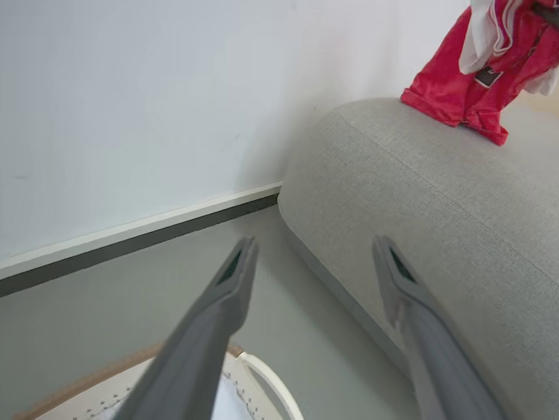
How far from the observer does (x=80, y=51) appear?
323 mm

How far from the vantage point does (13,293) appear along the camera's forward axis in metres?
0.444

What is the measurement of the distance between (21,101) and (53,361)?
0.329 meters

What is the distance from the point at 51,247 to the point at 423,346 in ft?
1.753

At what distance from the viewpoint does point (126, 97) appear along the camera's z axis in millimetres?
381

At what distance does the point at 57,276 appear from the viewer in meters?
0.478

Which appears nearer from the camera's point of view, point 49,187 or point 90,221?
point 49,187

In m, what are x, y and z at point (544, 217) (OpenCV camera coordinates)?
(0.328, 0.009, 0.313)

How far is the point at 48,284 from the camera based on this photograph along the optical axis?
1.536 feet

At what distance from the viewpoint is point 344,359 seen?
1.590 ft

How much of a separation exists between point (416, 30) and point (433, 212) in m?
0.539

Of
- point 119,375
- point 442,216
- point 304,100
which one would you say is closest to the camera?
point 119,375

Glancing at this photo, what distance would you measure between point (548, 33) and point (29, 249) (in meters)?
0.755

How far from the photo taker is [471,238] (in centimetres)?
31.4

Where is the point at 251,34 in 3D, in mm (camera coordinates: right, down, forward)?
(-40, -255, 426)

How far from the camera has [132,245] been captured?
0.538 meters

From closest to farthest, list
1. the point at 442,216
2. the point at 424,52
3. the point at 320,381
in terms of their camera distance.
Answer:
the point at 442,216 → the point at 320,381 → the point at 424,52

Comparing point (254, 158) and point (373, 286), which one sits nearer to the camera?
point (373, 286)

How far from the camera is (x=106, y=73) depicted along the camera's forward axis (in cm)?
35.2

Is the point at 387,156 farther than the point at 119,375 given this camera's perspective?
Yes

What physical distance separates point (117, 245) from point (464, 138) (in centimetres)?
60.1

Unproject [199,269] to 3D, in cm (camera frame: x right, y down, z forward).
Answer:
(-15.1, 11.5, 55.5)

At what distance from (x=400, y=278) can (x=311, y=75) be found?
546 mm
